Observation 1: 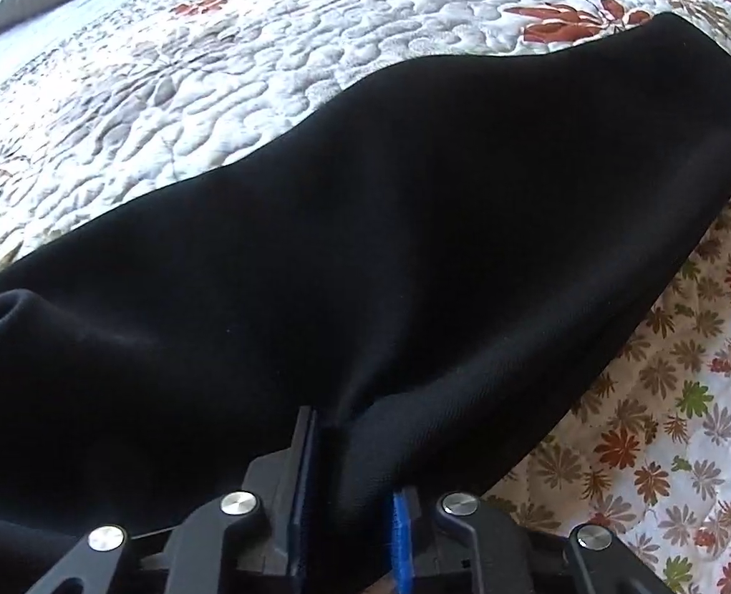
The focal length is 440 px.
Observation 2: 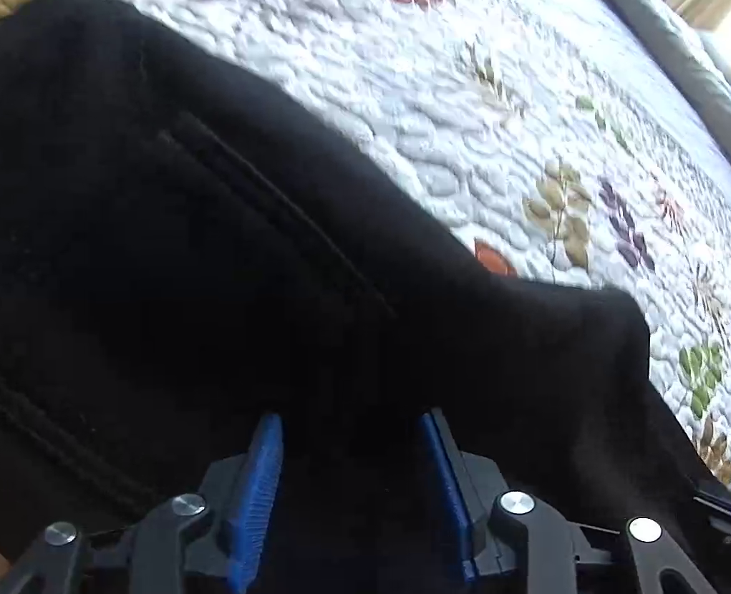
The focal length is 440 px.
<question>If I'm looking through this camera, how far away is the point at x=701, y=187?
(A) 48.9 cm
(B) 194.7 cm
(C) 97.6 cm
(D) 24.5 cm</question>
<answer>(A)</answer>
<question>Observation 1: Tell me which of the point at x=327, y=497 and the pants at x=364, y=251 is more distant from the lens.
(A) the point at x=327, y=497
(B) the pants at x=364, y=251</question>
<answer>(B)</answer>
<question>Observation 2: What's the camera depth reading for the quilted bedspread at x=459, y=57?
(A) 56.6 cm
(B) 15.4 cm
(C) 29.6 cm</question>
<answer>(C)</answer>
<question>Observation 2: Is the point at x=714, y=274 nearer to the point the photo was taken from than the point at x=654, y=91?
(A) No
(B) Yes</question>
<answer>(B)</answer>
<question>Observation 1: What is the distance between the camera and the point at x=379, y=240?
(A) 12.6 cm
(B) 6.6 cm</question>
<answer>(A)</answer>
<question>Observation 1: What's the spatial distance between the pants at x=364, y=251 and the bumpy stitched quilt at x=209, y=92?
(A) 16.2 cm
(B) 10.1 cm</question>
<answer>(A)</answer>
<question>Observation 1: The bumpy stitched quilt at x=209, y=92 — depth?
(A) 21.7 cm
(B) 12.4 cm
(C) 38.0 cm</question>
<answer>(A)</answer>
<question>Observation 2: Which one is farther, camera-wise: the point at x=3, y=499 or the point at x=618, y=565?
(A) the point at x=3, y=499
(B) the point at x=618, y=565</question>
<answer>(A)</answer>
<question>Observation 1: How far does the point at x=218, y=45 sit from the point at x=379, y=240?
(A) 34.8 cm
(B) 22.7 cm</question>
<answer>(B)</answer>
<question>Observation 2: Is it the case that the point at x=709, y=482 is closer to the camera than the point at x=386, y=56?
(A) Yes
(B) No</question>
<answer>(A)</answer>
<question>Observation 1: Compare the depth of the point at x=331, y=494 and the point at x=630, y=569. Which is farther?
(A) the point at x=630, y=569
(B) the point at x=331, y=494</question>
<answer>(B)</answer>
